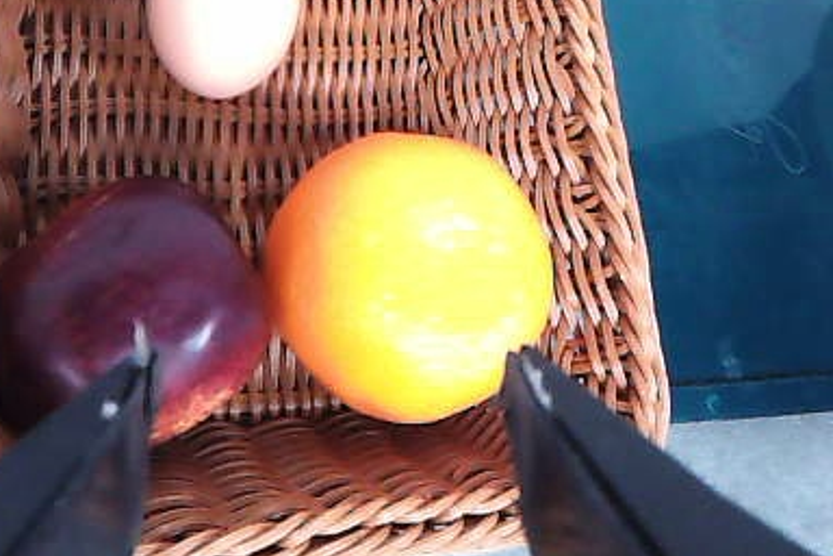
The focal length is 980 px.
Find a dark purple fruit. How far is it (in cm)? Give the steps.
Position in the image: (137, 253)
Opposite edges: (6, 421), (229, 235)
Span in pixels = √((229 − 6)² + (421 − 235)²) = 290 px
Actual span ≈ 6.4 cm
Depth = focal length × actual span / span in pixels = 980 × 6.4 / 290 = 21.6 cm
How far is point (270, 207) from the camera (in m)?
0.300
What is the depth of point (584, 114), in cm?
28.5
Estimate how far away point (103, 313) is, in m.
0.214
